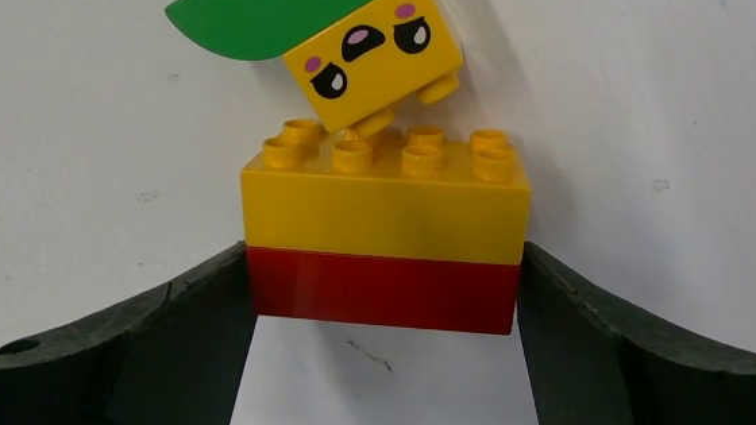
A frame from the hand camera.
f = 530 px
Question: Let me know the depth of the sad-face block. Report lengths in cm.
Answer: 10

Question: length the red brick at (384,290) please
Report lengths in cm.
Answer: 6

Question: Need depth of the red brick at (384,290) from the camera. Report lengths in cm.
Answer: 13

Question: Distance of the yellow brick at (385,213) relative to the sad-face block at (367,54)? Report lengths in cm.
Answer: 3

